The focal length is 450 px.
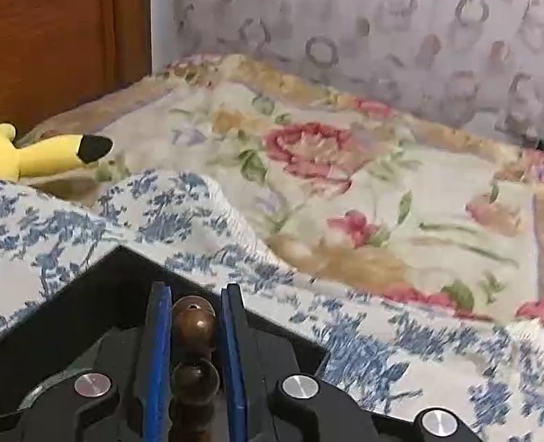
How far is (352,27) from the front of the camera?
1832 mm

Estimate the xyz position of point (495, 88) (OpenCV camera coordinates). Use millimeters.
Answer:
(985, -539, 1729)

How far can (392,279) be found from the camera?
28.26 inches

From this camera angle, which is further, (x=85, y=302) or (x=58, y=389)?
(x=85, y=302)

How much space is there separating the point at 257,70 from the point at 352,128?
36.8cm

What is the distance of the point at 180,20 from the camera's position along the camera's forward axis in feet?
6.913

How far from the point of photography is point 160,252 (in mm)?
324

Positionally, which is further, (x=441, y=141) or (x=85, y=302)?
(x=441, y=141)

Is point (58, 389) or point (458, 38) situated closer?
point (58, 389)

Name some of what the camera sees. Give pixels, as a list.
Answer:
- brown wooden bead bracelet (194, 397)

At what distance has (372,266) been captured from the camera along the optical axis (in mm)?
743

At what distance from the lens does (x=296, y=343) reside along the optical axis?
202 millimetres

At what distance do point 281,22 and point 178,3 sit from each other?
56.2 cm

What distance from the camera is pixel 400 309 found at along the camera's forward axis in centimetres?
53.3

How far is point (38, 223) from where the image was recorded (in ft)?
1.077

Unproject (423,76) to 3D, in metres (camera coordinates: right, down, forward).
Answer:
(0.679, -0.608, 1.833)

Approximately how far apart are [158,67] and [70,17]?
1.276m

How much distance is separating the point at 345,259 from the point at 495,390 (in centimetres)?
50.5
